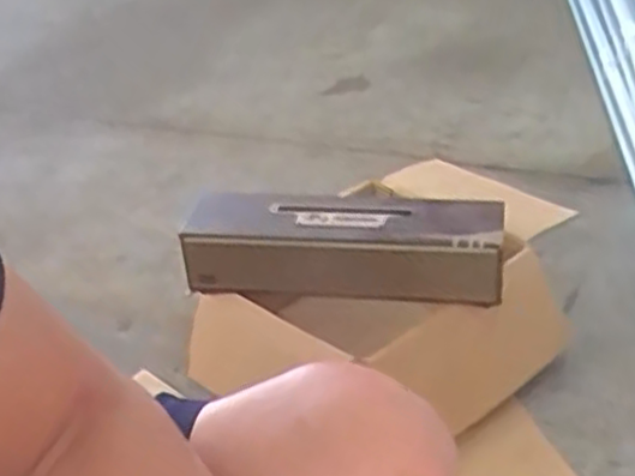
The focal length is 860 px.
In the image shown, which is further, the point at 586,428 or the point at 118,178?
the point at 118,178

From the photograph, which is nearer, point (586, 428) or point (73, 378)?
point (73, 378)

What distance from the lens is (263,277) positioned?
1057 millimetres

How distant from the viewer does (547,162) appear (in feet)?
5.597

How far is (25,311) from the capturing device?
13.71 inches

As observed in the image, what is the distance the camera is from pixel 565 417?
1.018 metres

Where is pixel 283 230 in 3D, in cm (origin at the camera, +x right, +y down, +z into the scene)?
(-4.2, -0.9, 107.7)

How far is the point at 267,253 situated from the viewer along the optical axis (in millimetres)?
1064

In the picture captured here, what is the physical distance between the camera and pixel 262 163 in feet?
5.944

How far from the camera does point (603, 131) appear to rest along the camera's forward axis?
180.4 cm

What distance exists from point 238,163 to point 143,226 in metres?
0.328

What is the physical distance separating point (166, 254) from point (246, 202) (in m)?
0.423

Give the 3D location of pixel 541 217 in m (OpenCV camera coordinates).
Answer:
(0.317, -0.029, 1.200)

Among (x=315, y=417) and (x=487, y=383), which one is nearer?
(x=315, y=417)

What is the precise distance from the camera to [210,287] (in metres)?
1.093

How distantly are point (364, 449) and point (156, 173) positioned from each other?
1557mm

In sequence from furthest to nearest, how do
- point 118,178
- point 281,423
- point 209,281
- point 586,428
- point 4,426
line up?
point 118,178 → point 209,281 → point 586,428 → point 281,423 → point 4,426

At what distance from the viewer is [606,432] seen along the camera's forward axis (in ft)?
3.193

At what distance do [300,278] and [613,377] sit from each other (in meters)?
0.400

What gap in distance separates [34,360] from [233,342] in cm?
80.1

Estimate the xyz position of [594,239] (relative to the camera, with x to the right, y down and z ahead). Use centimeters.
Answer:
(42.8, 0.2, 130.8)

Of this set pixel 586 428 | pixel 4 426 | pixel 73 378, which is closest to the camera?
pixel 4 426

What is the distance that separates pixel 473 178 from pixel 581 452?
1.576 feet
